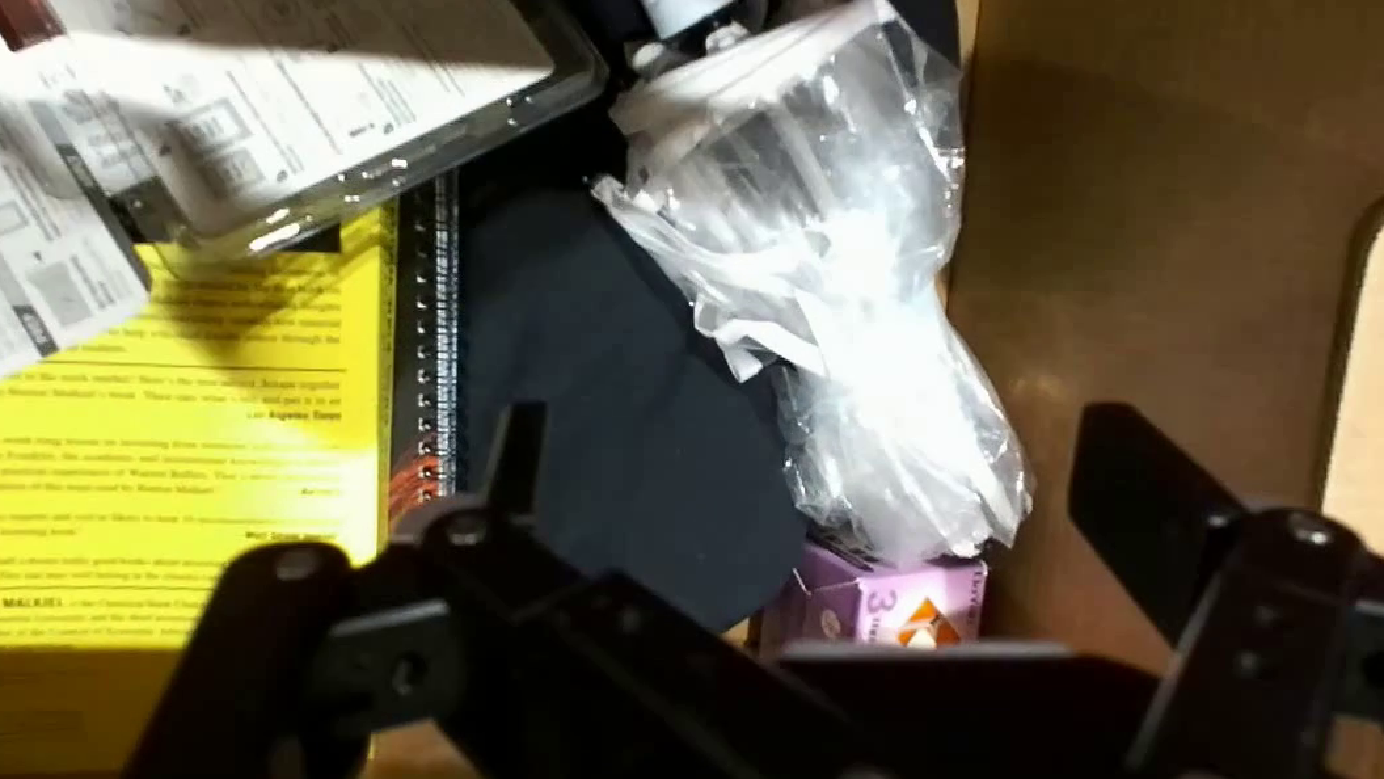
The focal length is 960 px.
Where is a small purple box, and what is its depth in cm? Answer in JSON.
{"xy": [851, 601], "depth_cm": 34.9}
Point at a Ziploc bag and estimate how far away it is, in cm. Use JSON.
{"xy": [787, 201], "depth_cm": 30.8}
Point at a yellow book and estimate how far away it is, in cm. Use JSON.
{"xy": [76, 483], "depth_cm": 27.9}
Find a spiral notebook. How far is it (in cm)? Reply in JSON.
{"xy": [426, 249], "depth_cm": 31.0}
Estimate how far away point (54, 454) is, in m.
0.275
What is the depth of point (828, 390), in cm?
33.4
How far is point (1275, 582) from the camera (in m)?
0.099
